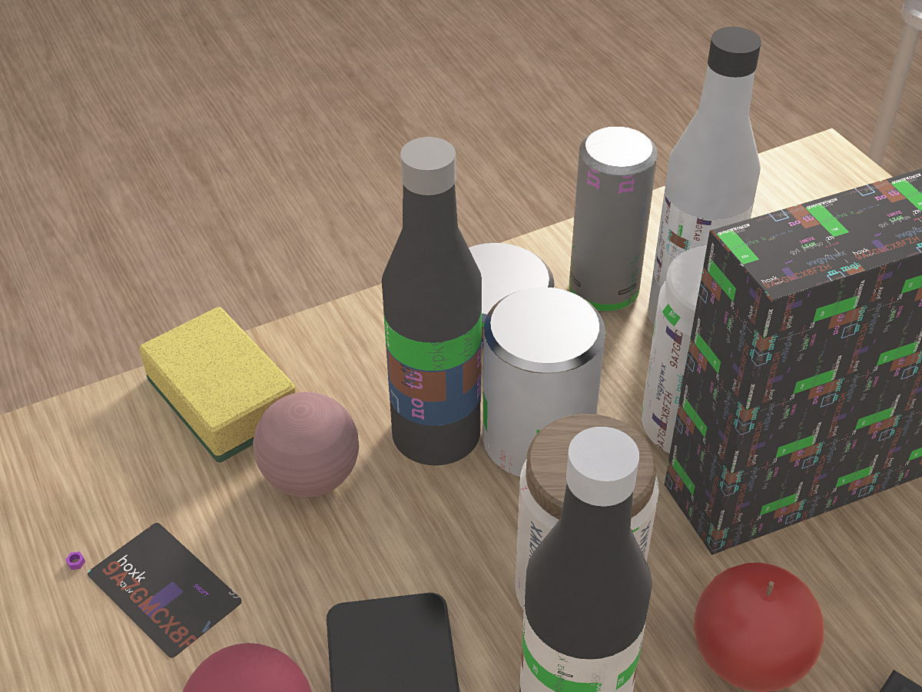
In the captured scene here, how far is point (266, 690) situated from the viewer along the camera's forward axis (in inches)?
24.74

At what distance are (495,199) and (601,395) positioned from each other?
1.57 m

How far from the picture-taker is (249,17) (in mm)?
2875

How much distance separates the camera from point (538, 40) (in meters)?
2.80

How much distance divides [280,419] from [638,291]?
304 millimetres

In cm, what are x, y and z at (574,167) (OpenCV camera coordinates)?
(22.6, -35.6, 246.8)

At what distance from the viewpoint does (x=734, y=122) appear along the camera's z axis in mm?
777

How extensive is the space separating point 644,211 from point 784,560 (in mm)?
255

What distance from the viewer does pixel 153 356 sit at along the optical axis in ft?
2.76

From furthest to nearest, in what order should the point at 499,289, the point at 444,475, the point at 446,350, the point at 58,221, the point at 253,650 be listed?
the point at 58,221 > the point at 499,289 > the point at 444,475 > the point at 446,350 > the point at 253,650

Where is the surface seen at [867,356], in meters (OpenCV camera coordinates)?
(0.223, 0.006, 0.681)

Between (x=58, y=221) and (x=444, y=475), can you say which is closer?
(x=444, y=475)

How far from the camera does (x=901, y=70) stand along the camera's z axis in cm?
207.9

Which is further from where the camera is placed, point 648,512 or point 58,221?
point 58,221

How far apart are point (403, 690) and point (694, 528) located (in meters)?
0.21

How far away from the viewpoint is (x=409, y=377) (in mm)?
761

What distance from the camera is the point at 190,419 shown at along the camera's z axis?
824 mm
